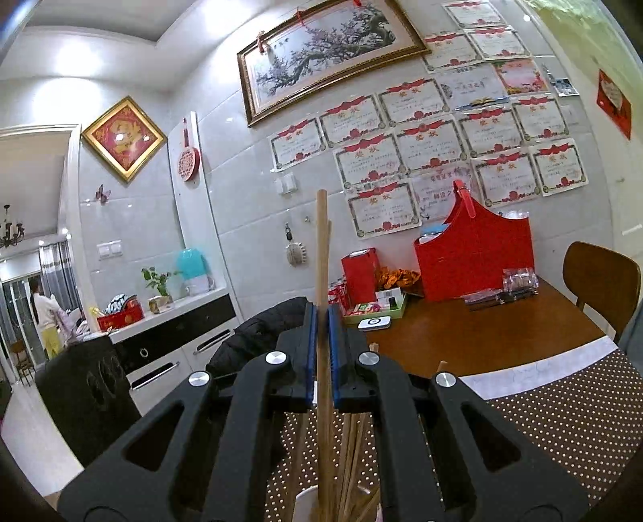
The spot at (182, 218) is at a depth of 148.9cm.
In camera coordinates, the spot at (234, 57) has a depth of 115.5cm.
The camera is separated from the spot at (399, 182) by 92.7cm.
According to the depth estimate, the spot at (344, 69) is 90.7cm from the camera.
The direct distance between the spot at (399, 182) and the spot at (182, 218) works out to 138.0cm.
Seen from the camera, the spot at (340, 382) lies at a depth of 7.2cm.
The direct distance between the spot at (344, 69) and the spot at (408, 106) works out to 34.5cm.
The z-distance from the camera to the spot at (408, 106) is 84.7cm.
